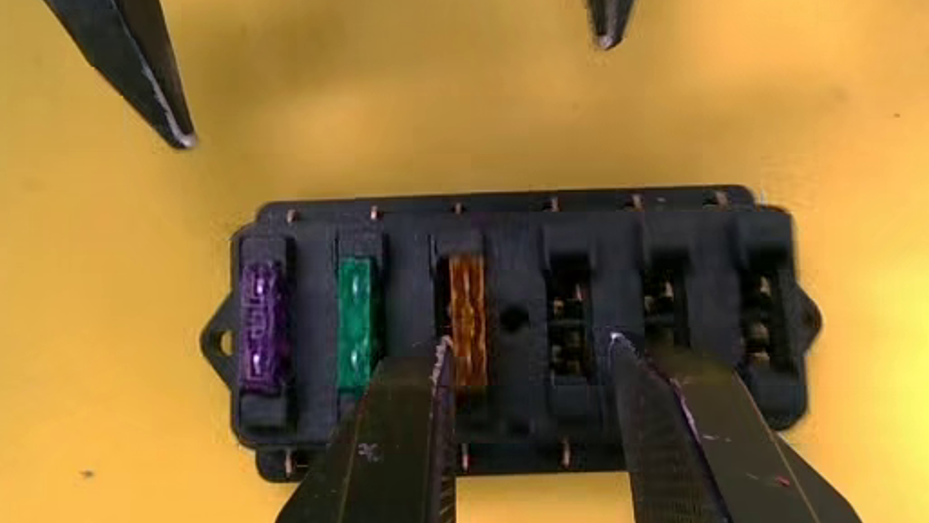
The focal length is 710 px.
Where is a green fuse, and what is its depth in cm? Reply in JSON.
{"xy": [355, 270], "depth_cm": 10.7}
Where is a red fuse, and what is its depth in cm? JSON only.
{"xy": [468, 294], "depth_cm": 10.8}
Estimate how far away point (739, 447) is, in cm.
6.7
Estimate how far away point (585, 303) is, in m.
0.110
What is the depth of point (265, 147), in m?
0.139
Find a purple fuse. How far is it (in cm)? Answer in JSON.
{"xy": [263, 366], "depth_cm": 10.5}
